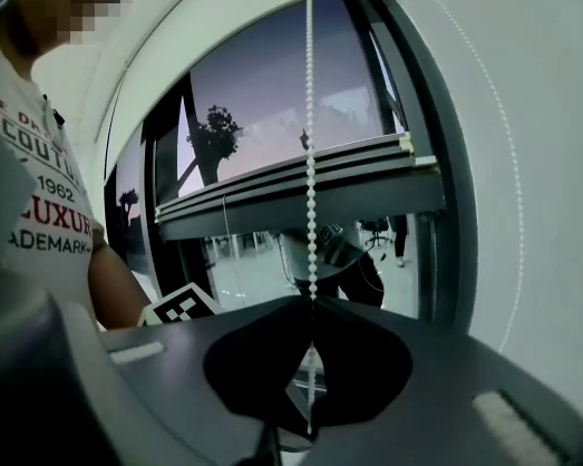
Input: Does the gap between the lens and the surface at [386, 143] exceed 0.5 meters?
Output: no
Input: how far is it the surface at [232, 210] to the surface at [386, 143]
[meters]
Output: about 0.342 meters
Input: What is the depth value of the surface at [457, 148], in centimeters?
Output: about 14.4 centimeters
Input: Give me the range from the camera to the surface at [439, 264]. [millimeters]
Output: about 254 millimeters
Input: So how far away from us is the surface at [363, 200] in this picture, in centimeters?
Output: about 25.7 centimeters
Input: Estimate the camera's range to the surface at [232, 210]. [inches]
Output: about 15.1 inches
